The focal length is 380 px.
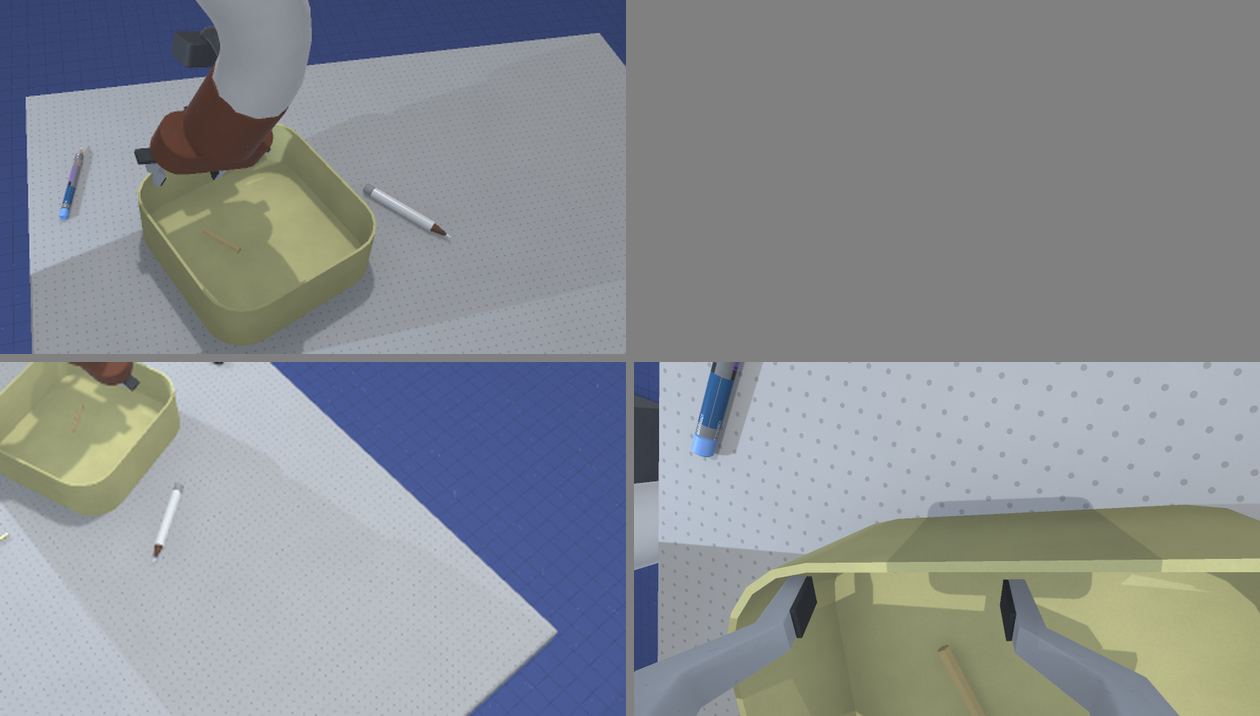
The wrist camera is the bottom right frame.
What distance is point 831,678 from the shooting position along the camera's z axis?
0.16m

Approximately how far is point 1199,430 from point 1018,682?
0.11 metres

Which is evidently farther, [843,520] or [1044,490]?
[843,520]

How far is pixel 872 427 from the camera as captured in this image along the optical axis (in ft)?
0.47

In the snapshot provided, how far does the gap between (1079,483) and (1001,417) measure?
0.04 metres

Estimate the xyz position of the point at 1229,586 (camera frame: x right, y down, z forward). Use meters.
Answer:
(0.089, 0.015, 0.119)

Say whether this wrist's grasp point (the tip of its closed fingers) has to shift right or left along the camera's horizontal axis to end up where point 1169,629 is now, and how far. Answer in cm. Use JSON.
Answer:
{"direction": "right", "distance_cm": 8.7}

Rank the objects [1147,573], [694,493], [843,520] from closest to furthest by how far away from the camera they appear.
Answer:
1. [1147,573]
2. [843,520]
3. [694,493]

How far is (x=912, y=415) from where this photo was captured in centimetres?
13.9

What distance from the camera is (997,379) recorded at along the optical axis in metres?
0.13

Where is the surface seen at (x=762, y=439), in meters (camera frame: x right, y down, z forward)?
(-0.079, -0.042, 0.161)

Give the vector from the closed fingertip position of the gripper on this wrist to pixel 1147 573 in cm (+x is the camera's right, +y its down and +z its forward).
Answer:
(7.8, -0.4, 1.5)

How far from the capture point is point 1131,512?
0.12 meters

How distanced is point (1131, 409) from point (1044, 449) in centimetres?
2.8

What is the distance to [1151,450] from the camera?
0.12 metres

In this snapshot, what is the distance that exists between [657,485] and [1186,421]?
49.3 cm

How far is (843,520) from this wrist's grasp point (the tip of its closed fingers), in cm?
6.3

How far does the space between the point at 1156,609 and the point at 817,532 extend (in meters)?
0.14

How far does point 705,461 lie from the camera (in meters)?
0.17

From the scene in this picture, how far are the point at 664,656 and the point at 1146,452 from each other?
0.872 feet

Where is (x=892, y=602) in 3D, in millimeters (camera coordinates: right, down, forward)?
(-23, 27, 158)

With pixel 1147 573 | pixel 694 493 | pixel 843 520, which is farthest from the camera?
pixel 694 493

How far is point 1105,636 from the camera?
13.4 centimetres

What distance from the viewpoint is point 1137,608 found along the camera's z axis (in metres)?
0.13

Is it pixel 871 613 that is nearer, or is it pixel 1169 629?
pixel 1169 629
